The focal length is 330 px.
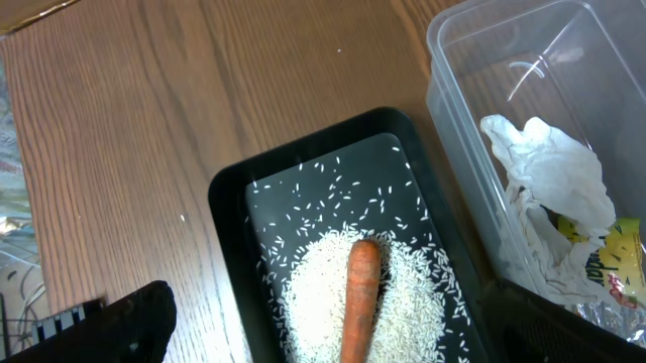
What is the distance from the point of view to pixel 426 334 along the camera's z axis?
27.7cm

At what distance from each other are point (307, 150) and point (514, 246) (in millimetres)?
181

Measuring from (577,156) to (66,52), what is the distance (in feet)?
1.785

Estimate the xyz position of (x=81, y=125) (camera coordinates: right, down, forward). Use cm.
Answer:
(-27.8, -6.5, 36.9)

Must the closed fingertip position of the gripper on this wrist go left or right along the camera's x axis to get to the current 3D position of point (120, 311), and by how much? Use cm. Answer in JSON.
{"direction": "left", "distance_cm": 4.6}

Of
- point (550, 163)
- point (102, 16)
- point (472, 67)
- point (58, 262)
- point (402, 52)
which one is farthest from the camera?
point (102, 16)

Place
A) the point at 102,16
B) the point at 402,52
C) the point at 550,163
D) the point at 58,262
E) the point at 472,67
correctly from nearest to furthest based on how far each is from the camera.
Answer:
1. the point at 550,163
2. the point at 472,67
3. the point at 402,52
4. the point at 58,262
5. the point at 102,16

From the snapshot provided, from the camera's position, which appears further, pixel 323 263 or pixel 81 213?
pixel 81 213

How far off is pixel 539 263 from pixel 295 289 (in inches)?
7.78

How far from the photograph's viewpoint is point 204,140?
341 mm

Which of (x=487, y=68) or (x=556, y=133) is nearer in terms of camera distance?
(x=556, y=133)

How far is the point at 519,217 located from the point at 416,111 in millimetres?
130

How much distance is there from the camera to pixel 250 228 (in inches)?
12.38

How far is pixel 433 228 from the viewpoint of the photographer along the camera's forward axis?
0.949ft

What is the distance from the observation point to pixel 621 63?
226 mm

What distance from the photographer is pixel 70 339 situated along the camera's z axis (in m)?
0.062

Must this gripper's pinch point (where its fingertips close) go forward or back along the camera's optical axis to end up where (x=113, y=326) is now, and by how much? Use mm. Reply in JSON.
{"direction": "back", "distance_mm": 25}

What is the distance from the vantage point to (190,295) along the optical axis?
0.319m

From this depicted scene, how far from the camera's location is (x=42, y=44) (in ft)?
1.296

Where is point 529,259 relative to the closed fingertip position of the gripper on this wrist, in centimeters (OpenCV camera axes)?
(12.4, 1.3, 10.2)

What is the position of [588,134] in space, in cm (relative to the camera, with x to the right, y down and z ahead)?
(22.7, -4.1, 27.9)

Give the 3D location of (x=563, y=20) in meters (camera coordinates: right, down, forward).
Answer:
(0.184, -0.125, 0.251)

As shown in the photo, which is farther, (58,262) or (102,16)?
(102,16)

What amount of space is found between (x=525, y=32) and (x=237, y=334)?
363 mm

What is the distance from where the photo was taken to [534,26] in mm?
257

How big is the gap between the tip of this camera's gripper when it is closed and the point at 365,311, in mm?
190

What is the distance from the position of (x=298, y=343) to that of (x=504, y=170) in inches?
9.16
